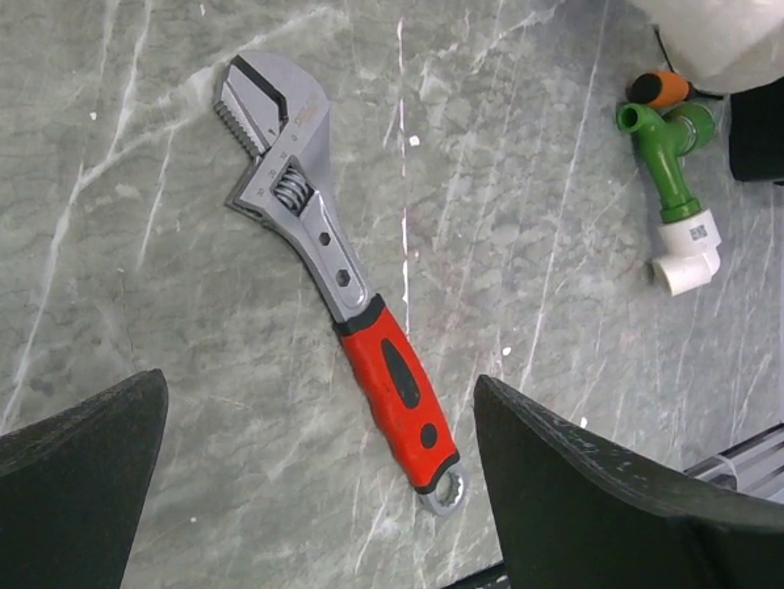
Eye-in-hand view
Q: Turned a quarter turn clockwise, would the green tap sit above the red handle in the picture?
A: No
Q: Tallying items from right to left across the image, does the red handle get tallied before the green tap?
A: No
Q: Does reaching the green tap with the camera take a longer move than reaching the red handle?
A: Yes
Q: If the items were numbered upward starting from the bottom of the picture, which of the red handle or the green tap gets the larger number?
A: The green tap
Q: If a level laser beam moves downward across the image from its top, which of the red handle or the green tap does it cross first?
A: The green tap
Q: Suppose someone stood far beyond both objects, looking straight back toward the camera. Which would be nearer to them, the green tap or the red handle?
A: The green tap
